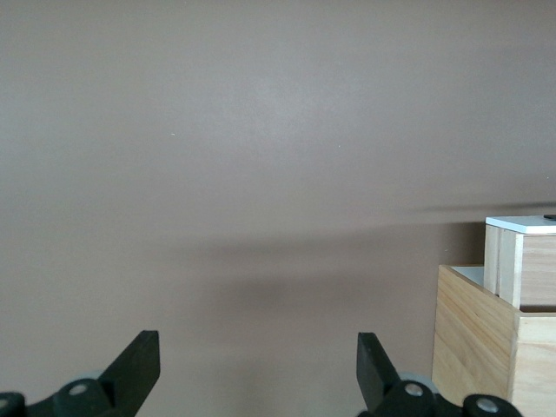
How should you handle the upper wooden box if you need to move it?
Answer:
Grip its sides gently and keep it level
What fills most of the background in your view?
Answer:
A plain, greyish-beige wall
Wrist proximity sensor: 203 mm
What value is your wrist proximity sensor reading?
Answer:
My wrist proximity sensor reads 203 mm.
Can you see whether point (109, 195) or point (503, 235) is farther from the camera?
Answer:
point (109, 195)
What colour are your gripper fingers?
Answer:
Black
